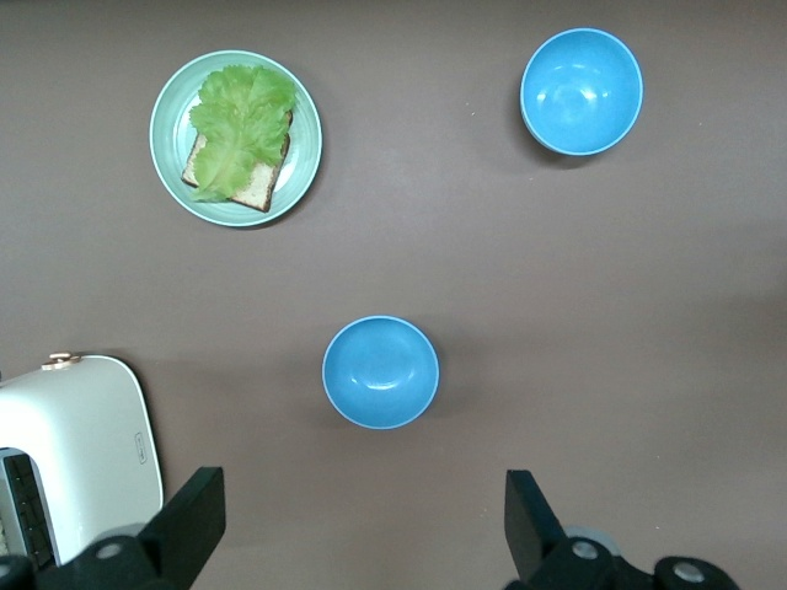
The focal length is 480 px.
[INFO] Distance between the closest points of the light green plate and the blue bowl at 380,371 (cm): 15.3
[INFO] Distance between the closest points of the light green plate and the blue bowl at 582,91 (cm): 22.7
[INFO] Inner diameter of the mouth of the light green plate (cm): 18.7
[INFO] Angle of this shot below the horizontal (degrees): 84
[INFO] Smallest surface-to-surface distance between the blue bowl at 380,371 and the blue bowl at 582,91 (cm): 25.9
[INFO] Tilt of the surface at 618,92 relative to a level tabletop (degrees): 49
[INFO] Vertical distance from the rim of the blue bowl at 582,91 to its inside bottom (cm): 3.8
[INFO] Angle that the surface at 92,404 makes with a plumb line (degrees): 0
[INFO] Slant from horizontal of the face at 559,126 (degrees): 9
